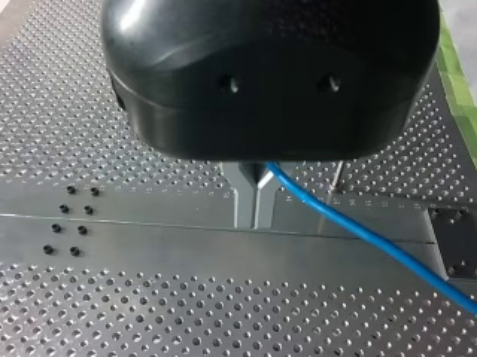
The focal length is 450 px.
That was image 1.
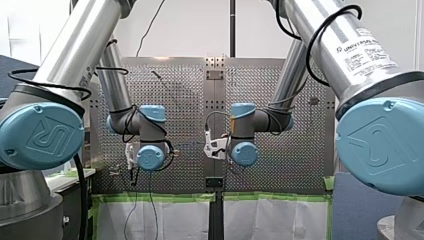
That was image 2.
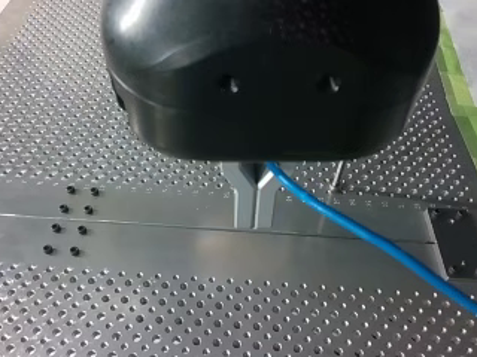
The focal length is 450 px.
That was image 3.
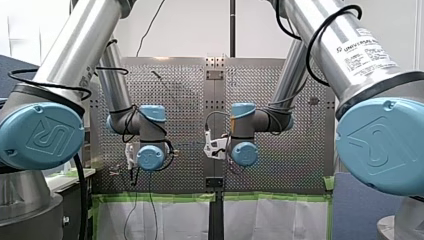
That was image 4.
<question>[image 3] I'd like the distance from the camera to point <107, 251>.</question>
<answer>The depth is 51.1 cm.</answer>
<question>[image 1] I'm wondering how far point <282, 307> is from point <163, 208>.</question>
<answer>I get 18.9 cm.</answer>
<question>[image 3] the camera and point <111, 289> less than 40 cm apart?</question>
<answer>no</answer>
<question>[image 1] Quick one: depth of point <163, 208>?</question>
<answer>About 55.6 cm.</answer>
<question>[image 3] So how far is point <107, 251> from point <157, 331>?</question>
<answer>Close to 11.6 cm.</answer>
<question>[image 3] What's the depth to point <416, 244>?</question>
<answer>54.1 cm from the camera.</answer>
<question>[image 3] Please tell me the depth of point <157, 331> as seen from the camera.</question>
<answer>Depth: 45.0 cm.</answer>
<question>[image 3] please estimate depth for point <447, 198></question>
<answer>59.1 cm, roughly.</answer>
